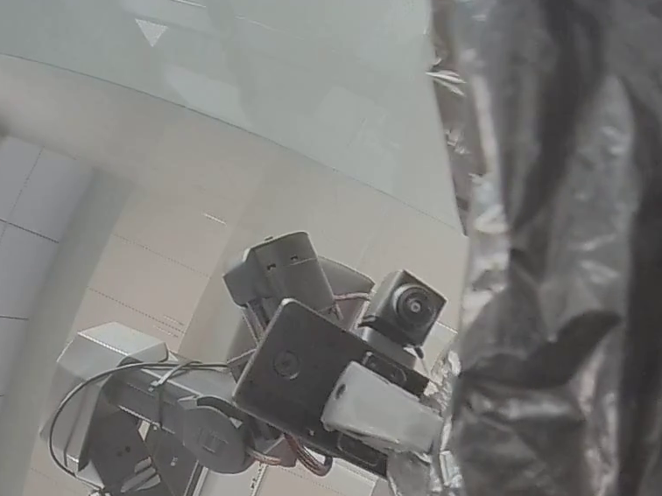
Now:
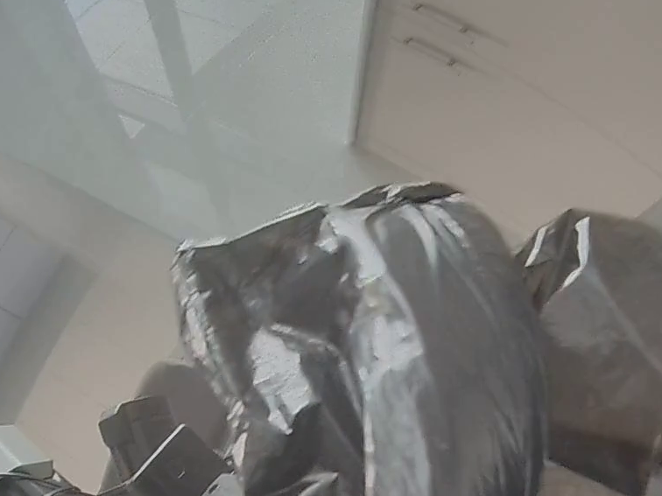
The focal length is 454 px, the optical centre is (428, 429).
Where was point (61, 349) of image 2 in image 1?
[102, 265]
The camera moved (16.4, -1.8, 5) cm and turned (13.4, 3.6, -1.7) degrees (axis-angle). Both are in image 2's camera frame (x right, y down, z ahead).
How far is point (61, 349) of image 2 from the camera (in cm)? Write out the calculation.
Same point in image 1: (102, 265)
Lens distortion: too large to triangulate
Depth: about 247.0 cm
